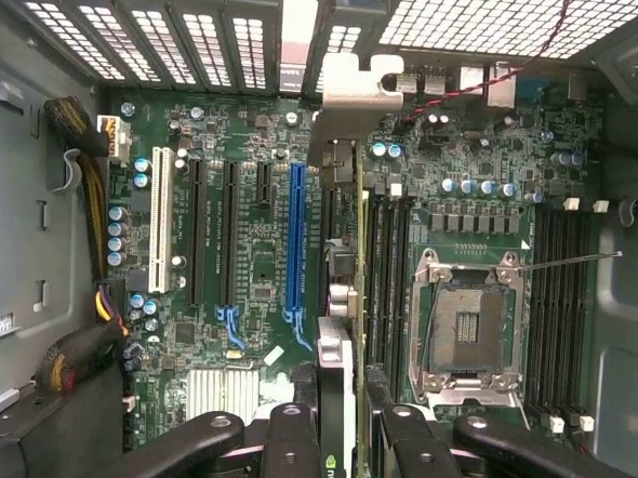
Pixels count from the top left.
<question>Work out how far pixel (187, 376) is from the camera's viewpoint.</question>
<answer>Seen from the camera, pixel (187, 376) lies at a depth of 25.9 centimeters.</answer>
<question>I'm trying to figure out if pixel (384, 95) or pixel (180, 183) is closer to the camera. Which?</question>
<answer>Comparing pixel (384, 95) and pixel (180, 183), the smaller distance from the camera belongs to pixel (384, 95).</answer>
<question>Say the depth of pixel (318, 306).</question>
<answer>The z-distance from the camera to pixel (318, 306) is 26.9 centimeters.</answer>
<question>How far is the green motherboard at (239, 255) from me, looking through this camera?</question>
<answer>Measured from the camera, the green motherboard at (239, 255) is 26.6 centimeters away.</answer>
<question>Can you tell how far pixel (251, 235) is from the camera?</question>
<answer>Pixel (251, 235) is at a depth of 26.7 centimeters.</answer>
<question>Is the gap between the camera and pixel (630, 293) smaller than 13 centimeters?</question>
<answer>No.</answer>
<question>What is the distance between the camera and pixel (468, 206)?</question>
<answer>The distance between the lens and pixel (468, 206) is 28.1 centimeters.</answer>
